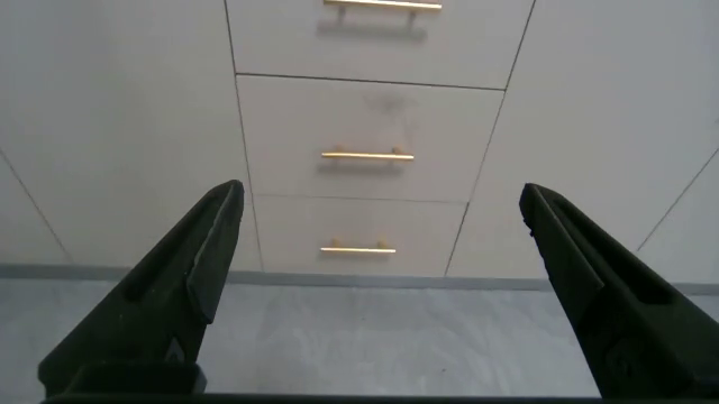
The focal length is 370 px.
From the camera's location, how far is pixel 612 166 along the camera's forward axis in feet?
2.343

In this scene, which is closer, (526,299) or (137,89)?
(137,89)

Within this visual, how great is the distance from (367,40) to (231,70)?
0.682 feet

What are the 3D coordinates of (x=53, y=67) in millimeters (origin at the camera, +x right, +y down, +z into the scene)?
(-452, -198, 541)

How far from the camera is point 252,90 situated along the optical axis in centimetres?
57.4

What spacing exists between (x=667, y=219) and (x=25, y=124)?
1275mm

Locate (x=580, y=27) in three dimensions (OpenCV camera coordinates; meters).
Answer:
(0.329, -0.257, 0.539)

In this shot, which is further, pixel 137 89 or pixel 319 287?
pixel 319 287

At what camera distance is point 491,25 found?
1.742 feet

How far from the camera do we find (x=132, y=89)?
56.6 centimetres

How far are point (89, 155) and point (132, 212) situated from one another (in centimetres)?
14.0

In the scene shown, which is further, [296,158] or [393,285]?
[393,285]

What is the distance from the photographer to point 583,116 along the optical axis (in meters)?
0.638

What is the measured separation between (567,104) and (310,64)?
1.432 feet

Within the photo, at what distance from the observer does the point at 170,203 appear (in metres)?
0.719

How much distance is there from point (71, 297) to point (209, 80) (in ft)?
2.037

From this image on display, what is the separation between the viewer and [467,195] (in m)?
0.747

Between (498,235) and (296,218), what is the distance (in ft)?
1.484

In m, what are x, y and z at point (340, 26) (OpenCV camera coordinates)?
(-0.024, -0.248, 0.520)

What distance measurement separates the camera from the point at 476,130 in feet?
2.120

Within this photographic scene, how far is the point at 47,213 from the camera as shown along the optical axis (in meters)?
0.727
